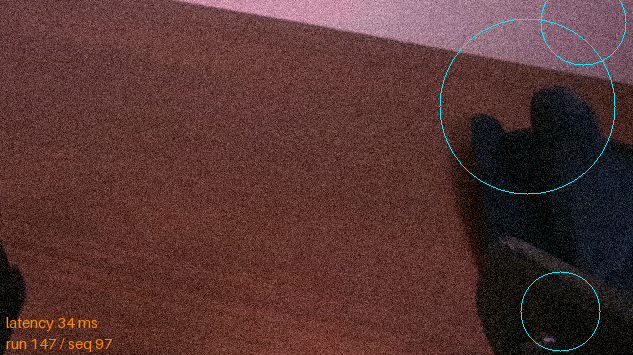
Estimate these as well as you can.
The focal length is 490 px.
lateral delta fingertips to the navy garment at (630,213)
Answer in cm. right by 23.1
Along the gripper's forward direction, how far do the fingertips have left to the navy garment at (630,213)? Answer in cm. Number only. 18.0
